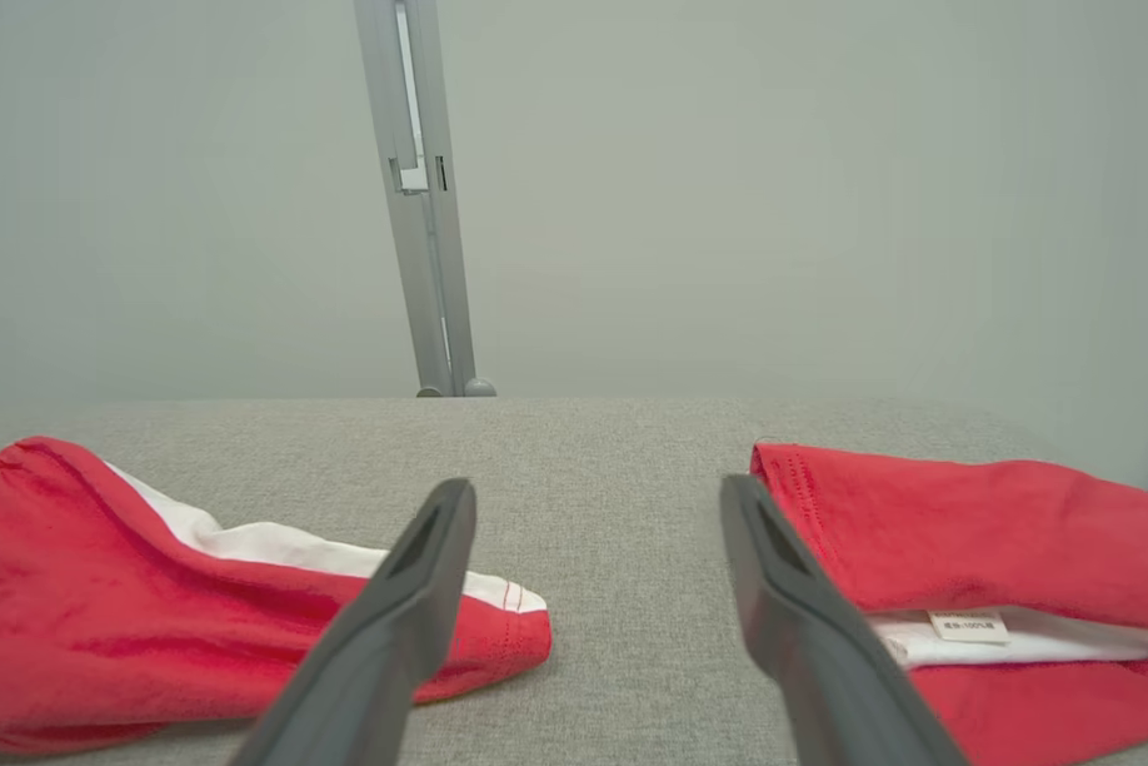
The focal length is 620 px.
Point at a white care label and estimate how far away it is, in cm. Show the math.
Location: (957, 625)
Endpoints: (933, 627), (1006, 627)
Size in pixels = 1006 - 933 = 73 px
True size ≈ 2.8 cm
Depth = focal length · true size / size in pixels = 620 · 2.8 / 73 = 23.8 cm
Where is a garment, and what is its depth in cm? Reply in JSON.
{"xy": [51, 615], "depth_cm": 23.3}
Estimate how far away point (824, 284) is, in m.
0.709
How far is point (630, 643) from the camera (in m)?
0.248
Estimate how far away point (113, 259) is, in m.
0.706
